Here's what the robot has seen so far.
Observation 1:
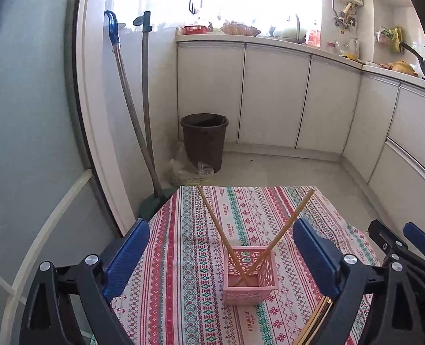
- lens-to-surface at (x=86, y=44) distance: 7.8 inches
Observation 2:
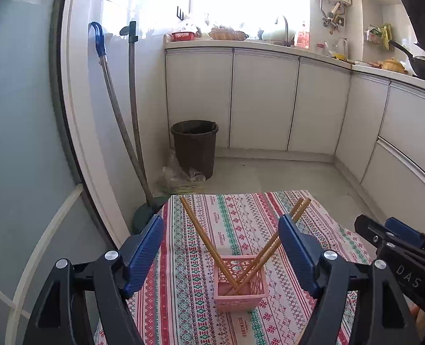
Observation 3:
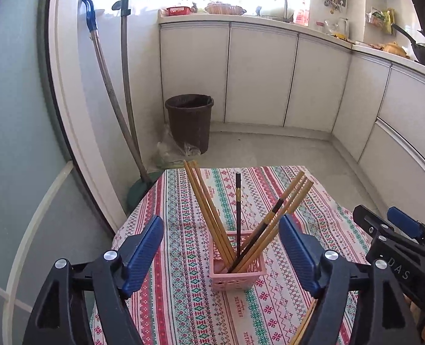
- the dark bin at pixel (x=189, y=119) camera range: 35.1 inches
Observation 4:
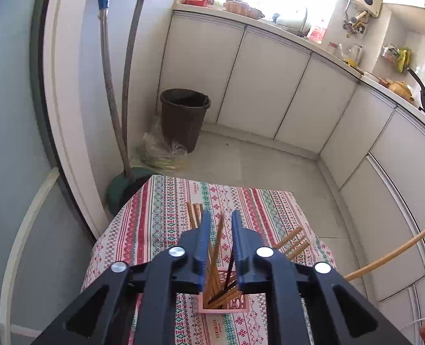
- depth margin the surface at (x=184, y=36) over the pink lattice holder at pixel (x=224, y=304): 21.9 inches
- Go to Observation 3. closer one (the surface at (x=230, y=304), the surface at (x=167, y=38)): The surface at (x=230, y=304)
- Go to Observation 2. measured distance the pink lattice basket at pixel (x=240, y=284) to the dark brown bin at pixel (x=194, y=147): 29.8 inches
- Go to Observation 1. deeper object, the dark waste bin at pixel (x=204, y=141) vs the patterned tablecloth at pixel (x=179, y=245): The dark waste bin
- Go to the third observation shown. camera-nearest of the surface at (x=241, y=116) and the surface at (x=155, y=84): The surface at (x=155, y=84)
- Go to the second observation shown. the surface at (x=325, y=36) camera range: 44.4 inches
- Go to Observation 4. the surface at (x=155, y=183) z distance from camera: 19.7 inches
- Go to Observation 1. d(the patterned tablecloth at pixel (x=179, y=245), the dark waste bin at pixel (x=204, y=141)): 25.0 inches
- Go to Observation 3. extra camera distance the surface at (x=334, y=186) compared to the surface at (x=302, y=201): 16.6 inches
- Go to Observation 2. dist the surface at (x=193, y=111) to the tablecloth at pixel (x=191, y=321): 42.6 inches
